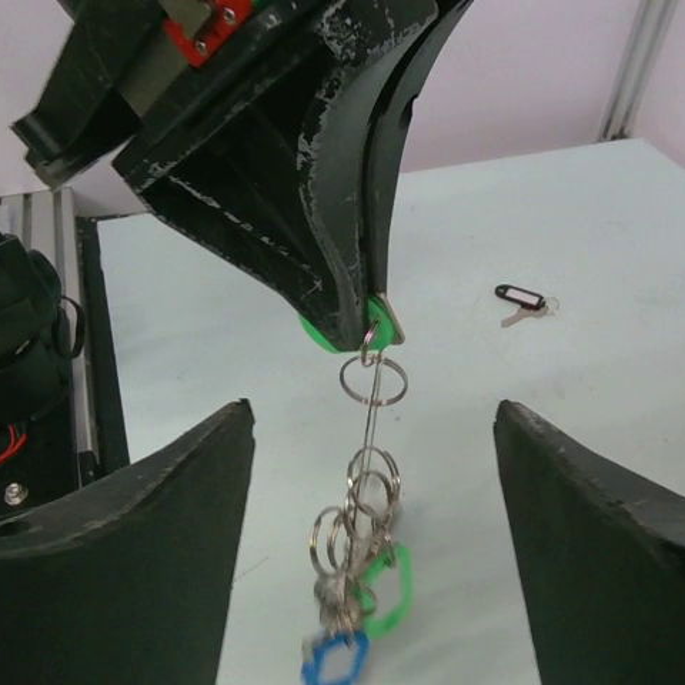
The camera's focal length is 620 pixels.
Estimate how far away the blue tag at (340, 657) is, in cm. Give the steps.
Physical span ≈ 3.0 cm
Opposite edges: (311, 657), (366, 657)
Span in pixels = 366 − 311 = 55 px
Distance = focal length × physical span ÷ span in pixels = 620 × 3.0 ÷ 55 = 33.8 cm
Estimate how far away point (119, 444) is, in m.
0.444
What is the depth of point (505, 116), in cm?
81.2
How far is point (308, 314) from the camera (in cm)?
18.5
